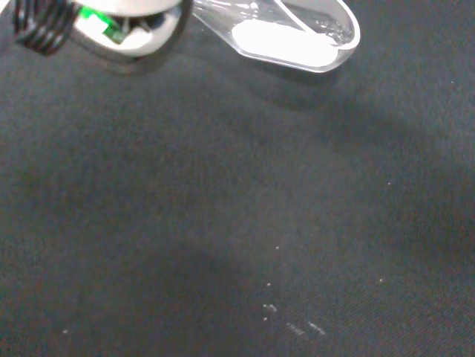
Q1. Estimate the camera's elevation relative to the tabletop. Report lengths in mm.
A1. 140 mm

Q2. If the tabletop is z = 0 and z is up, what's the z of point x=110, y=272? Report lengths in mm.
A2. 0 mm

